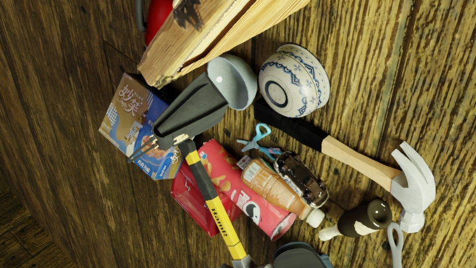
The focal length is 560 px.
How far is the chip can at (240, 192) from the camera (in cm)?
111.8
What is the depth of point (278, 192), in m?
0.997
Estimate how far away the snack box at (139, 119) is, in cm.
121.5
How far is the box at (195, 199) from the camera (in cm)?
123.3
